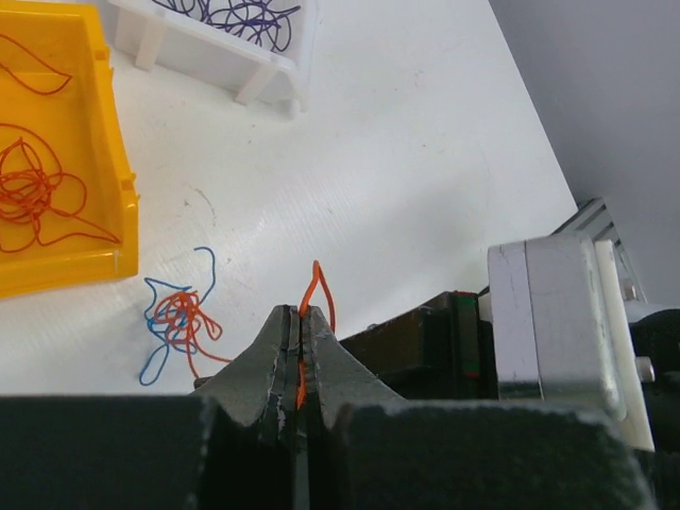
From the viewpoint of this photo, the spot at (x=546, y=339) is 105 millimetres away.
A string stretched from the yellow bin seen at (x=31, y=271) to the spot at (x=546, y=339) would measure 305 millimetres.
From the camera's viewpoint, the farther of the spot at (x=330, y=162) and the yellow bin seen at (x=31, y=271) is the spot at (x=330, y=162).
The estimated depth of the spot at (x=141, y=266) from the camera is 358 millimetres.
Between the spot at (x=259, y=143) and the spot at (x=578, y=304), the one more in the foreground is the spot at (x=578, y=304).
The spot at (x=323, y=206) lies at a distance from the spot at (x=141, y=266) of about 182 millimetres.
